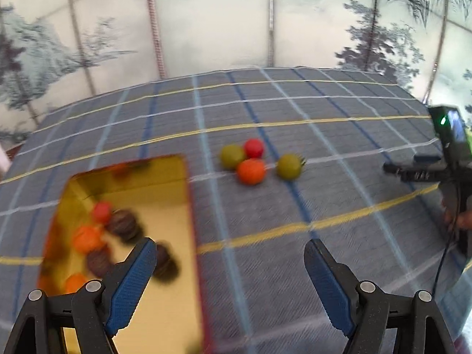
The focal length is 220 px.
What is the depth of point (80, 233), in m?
0.212
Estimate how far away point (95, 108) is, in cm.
52.0
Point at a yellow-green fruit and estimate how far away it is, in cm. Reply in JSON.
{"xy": [231, 154], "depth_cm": 30.3}
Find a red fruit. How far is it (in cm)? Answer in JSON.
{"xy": [102, 210], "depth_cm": 24.5}
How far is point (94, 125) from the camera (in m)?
0.451
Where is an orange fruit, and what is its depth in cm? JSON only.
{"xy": [251, 170], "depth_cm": 28.1}
